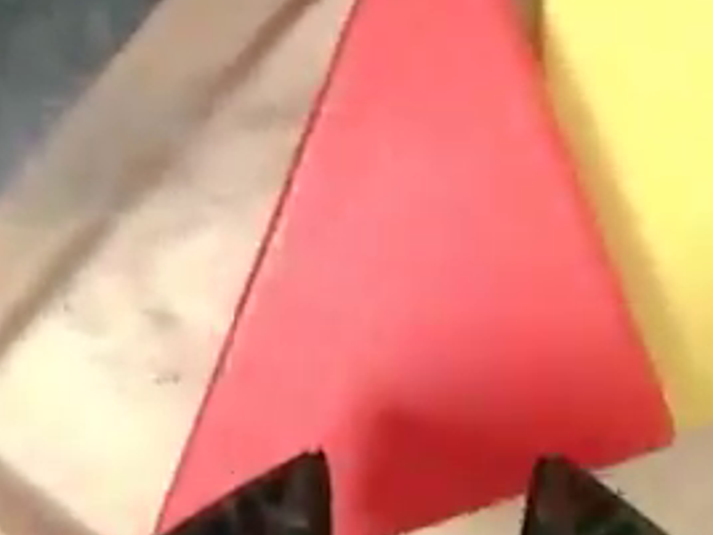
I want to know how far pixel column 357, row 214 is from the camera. Estimated at 13.0 cm.
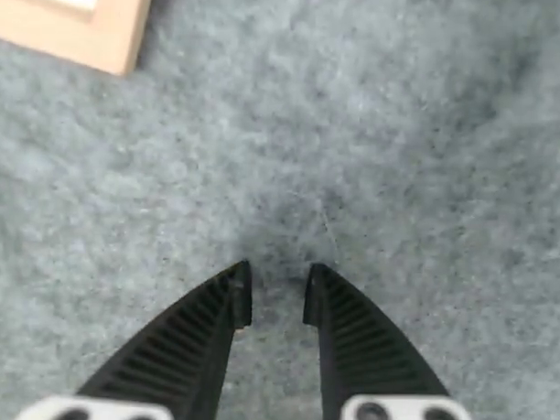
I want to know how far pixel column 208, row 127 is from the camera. Estimated at 11.0 cm.
